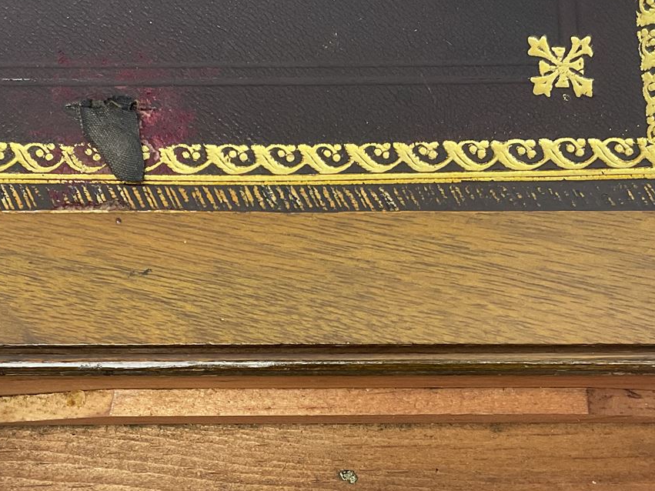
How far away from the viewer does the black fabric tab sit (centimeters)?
23.3 centimetres.
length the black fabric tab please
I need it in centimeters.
1.7 centimetres.
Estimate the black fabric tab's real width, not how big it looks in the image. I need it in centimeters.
1.0 centimetres.
